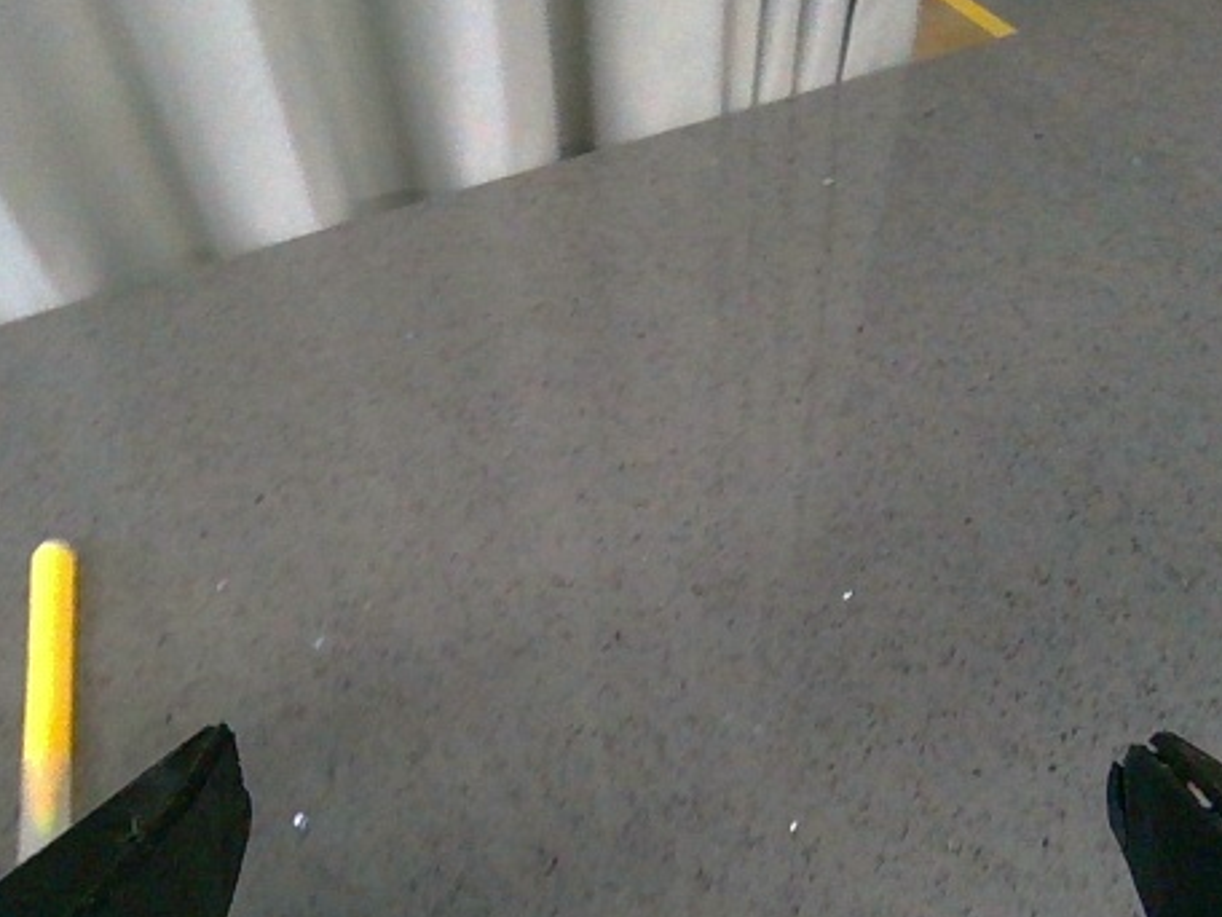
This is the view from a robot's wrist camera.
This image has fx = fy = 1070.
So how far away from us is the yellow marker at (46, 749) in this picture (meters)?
0.362

